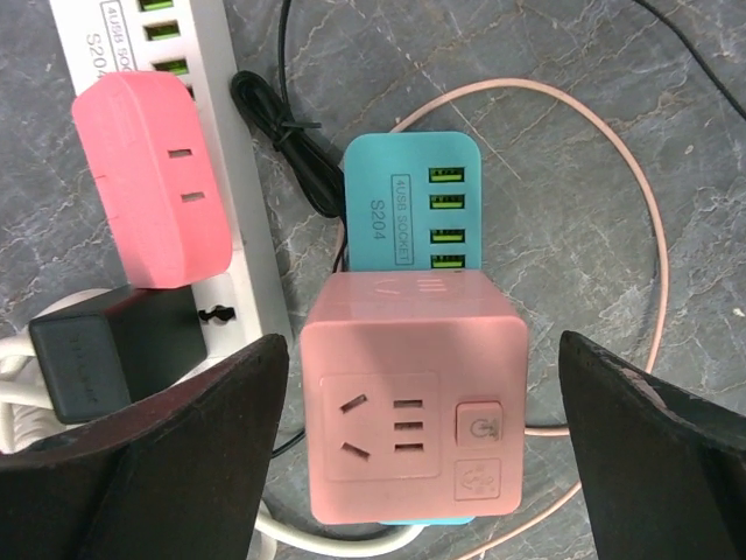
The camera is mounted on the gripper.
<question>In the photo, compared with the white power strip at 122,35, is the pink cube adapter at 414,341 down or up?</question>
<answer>down</answer>
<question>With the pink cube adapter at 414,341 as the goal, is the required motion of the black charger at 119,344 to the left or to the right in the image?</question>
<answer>right</answer>
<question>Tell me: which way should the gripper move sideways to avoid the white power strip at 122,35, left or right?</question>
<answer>right</answer>
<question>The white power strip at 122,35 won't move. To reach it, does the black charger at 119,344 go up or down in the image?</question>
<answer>up</answer>
